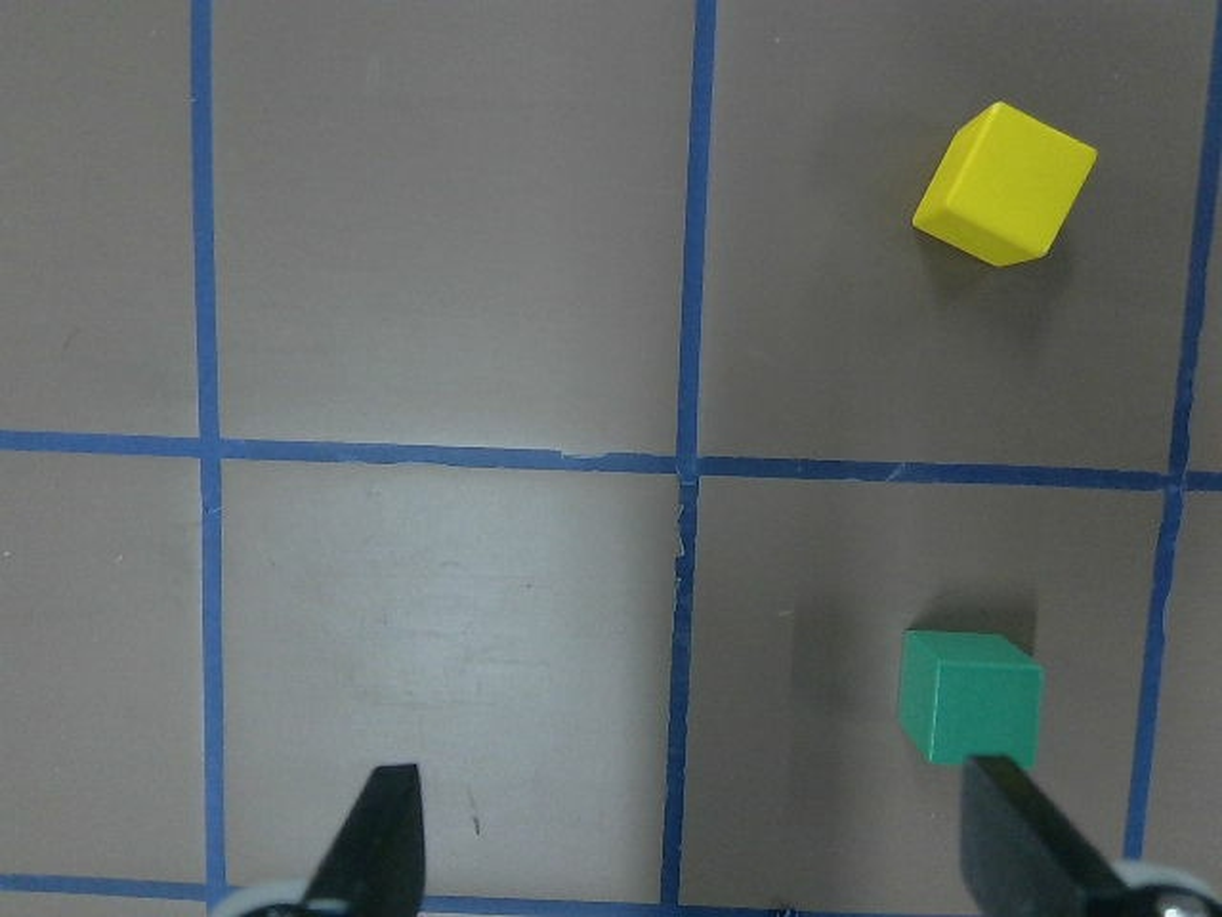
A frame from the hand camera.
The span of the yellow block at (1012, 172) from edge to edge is 6.1 cm.
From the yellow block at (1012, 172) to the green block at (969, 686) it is 22.6 cm.
